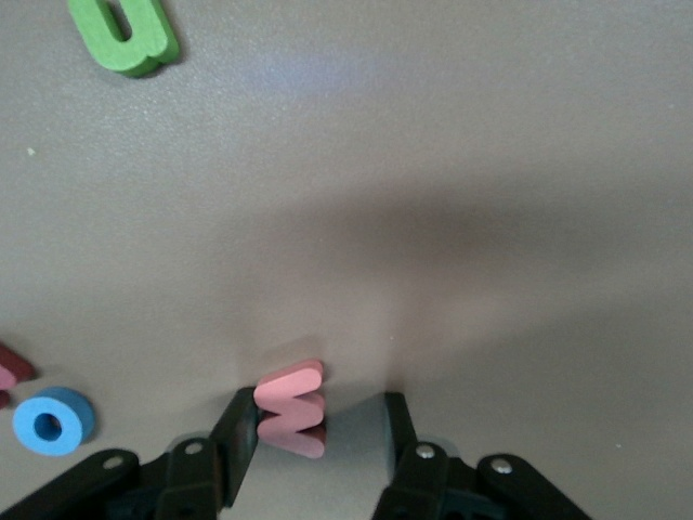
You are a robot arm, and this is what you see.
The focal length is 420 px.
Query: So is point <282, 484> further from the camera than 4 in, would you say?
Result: Yes.
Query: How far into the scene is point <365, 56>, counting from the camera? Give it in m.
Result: 0.127 m from the camera.
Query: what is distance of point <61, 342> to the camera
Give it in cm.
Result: It's 15.2 cm away.
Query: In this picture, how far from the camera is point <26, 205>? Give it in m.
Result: Roughly 0.140 m from the viewpoint.
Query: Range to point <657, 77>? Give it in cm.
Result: 12.6 cm.
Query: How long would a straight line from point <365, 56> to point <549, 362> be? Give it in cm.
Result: It's about 12.1 cm.
